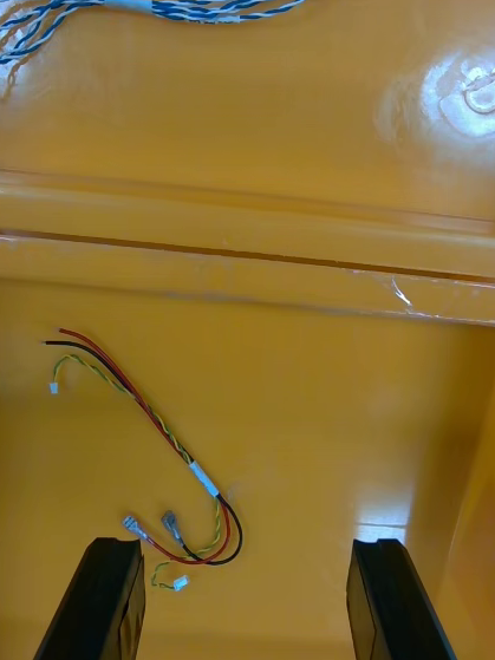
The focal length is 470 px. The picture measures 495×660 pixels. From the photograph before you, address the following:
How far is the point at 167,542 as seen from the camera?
0.271m

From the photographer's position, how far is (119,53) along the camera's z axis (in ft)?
0.655

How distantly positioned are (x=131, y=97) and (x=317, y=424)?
0.183 metres

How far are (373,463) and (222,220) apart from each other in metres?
0.168

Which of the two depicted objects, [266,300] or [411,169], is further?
[411,169]

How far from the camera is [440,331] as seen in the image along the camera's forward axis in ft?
0.775

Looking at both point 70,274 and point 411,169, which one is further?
point 411,169

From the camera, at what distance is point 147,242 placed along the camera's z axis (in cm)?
16.2

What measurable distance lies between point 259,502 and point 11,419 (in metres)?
0.143

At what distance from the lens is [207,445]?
0.832ft

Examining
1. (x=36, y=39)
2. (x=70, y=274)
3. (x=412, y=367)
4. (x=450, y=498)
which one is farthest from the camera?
(x=450, y=498)

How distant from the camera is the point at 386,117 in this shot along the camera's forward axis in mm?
208

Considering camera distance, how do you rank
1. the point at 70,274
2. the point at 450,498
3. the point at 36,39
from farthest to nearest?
1. the point at 450,498
2. the point at 36,39
3. the point at 70,274

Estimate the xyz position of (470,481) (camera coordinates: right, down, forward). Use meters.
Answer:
(0.125, 0.085, 0.260)

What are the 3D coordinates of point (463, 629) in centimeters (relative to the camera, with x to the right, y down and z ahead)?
(12.1, 16.8, 25.9)

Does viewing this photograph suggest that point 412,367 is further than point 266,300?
Yes

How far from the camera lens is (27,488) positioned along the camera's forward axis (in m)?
0.261

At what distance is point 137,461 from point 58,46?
0.204 meters

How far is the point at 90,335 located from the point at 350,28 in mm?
185

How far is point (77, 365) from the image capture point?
0.790 feet

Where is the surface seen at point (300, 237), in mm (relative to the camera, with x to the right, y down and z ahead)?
(18, -32, 162)

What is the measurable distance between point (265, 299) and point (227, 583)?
0.653ft

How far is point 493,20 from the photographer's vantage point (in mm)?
197
